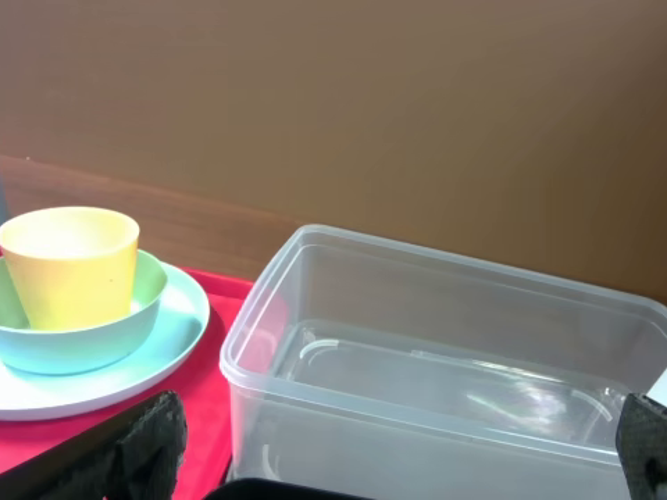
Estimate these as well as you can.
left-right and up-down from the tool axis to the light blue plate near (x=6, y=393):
left by 24.3 cm / down by 12.3 cm
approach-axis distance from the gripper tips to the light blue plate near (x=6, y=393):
13.8 cm
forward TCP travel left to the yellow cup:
20.4 cm
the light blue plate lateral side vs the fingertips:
left
